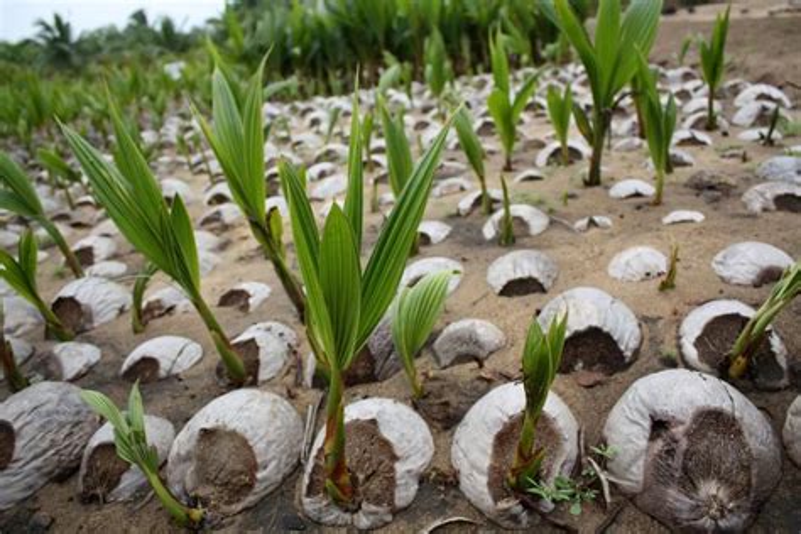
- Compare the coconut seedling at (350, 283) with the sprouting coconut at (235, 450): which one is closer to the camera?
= coconut seedling
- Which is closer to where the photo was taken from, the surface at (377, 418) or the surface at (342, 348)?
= surface at (342, 348)
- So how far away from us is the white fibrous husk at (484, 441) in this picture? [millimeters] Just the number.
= 978
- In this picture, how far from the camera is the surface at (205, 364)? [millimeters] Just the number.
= 1323
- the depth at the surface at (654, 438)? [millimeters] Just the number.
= 930
